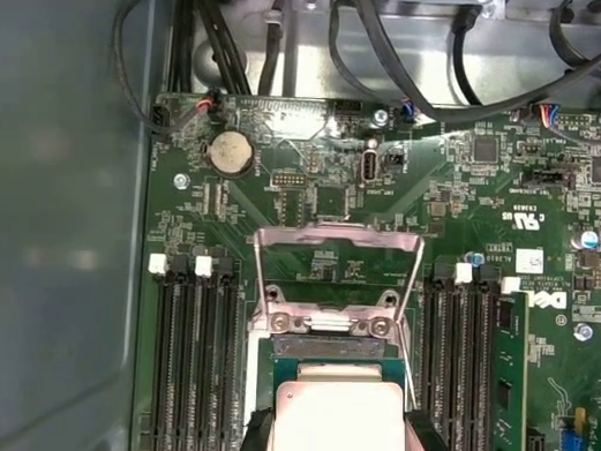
Checking: how far is the point at (566,14) from the cpu at (337,437)? Report lengths in inches. Not visible? Then just say "None".
Answer:
Around 9.5 inches.
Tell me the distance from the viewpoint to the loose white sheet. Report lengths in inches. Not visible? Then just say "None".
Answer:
None
